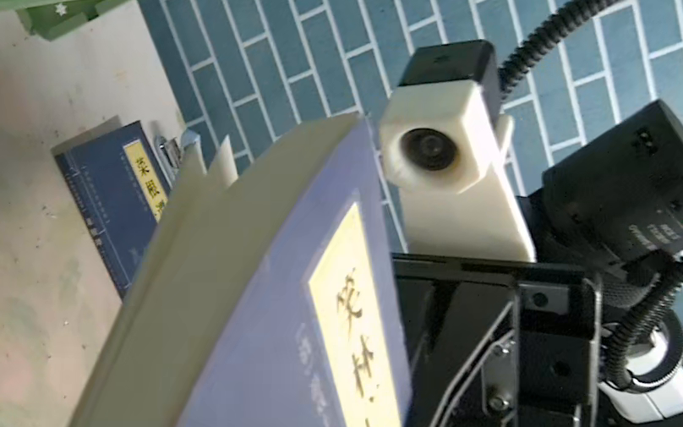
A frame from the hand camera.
What's the camera's distance to pixel (671, 356)? No need to be exact. 29 centimeters.
Camera distance of pixel (505, 17)? No need to be exact. 72 centimeters.
camera to pixel (146, 41) distance pls
No need to be exact. 68 centimeters.
How much distance separates the camera from pixel (309, 289)? No need to be exact. 10 centimeters.
Find the distance between pixel (435, 3) and the camera. No need to be exact. 73 centimeters.
